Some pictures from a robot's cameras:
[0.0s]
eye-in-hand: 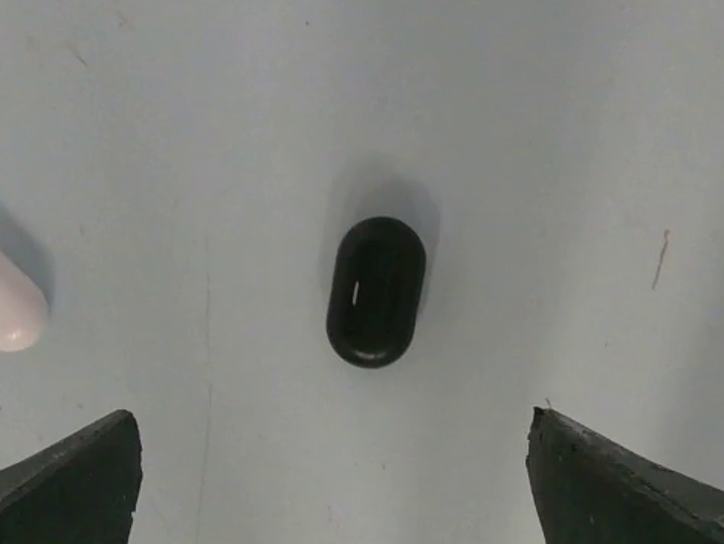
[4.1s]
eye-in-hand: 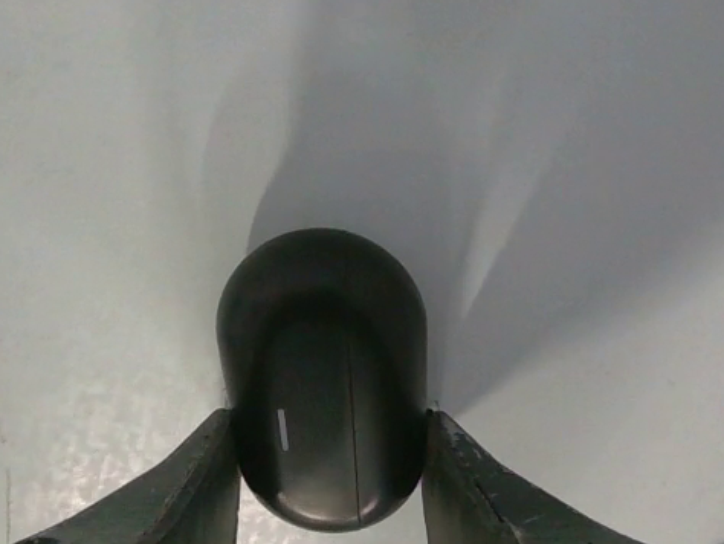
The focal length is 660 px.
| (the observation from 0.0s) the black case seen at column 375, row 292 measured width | 3.9 cm |
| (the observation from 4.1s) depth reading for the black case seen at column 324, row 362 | 11.7 cm |
